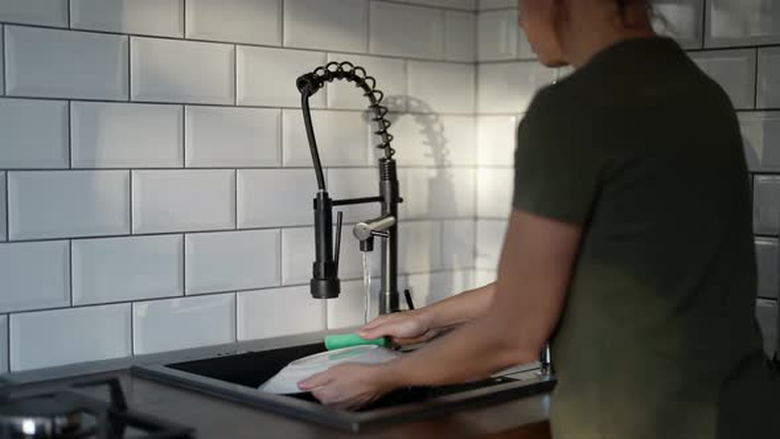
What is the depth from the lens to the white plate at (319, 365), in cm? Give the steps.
Opposite edges: (261, 391), (382, 346)
Real size across the view ≈ 18.5 cm
Size in the image = √((382 − 261)² + (391 − 346)²) = 129 px
Focal length ≈ 1070 px
Depth = focal length × real size / size in the image = 1070 × 18.5 / 129 = 153.4 cm
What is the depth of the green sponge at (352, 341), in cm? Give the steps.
Opposite edges: (324, 344), (388, 340)
Real size across the view ≈ 10.0 cm
Size in the image = √((388 − 324)² + (344 − 340)²) = 64 px
Depth = focal length × real size / size in the image = 1070 × 10.0 / 64 = 167.2 cm
